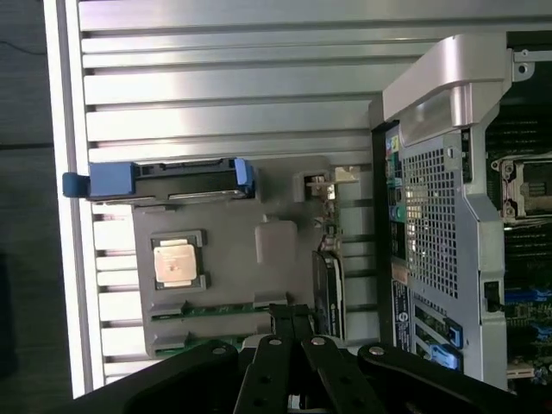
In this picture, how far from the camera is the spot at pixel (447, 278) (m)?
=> 0.255
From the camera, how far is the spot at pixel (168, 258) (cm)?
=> 35.5
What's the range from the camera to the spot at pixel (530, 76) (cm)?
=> 21.6
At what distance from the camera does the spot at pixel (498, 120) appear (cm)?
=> 36.3
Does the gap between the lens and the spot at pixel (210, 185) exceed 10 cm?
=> Yes
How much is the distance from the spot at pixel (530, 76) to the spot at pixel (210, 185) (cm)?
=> 21.8
